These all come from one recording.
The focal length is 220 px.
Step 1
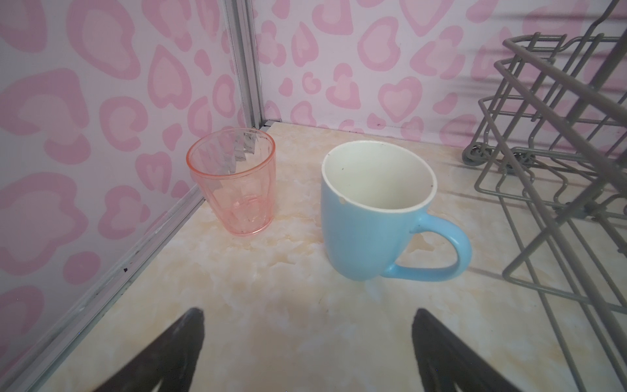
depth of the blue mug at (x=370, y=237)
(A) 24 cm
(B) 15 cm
B
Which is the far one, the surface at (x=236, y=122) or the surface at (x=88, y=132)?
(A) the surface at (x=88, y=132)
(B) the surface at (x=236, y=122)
B
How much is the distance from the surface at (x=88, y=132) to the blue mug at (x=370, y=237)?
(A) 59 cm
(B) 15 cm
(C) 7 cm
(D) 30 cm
D
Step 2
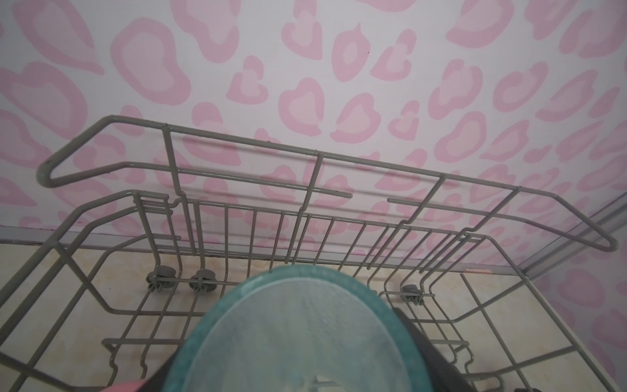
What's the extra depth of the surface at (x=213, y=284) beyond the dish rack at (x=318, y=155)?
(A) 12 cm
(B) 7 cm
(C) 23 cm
A
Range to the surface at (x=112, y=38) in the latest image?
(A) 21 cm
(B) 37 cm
A
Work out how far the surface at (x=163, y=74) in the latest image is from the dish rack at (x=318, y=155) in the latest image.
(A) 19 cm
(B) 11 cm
A
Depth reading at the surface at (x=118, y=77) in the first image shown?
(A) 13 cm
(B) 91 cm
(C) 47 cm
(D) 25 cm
D
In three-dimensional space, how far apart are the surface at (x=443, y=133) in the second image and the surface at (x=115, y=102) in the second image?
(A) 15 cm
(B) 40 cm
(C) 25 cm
B
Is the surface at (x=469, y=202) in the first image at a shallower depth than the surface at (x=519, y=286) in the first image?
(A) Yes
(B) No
B
